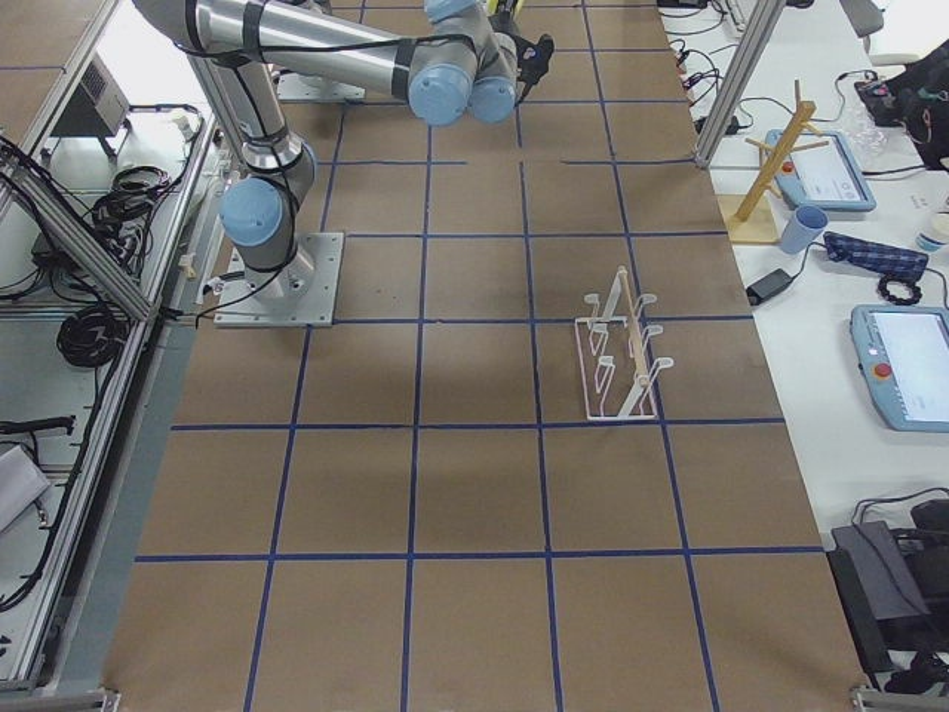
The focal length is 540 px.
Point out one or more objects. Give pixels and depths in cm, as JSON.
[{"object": "black beaded bracelet", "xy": [883, 289], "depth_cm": 130.6}, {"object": "black coiled cable", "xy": [88, 337], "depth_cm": 199.0}, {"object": "black power adapter", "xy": [762, 289], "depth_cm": 128.3}, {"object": "white wire cup rack", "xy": [614, 346], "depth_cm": 114.7}, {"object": "blue checkered cloth", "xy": [877, 257], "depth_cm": 130.6}, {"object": "aluminium frame post", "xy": [751, 58], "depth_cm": 114.9}]
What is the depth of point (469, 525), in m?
0.97
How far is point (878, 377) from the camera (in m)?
1.15
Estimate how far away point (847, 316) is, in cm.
124.7
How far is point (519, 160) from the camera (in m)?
1.42
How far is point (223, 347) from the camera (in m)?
1.15
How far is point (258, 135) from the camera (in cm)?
101.1
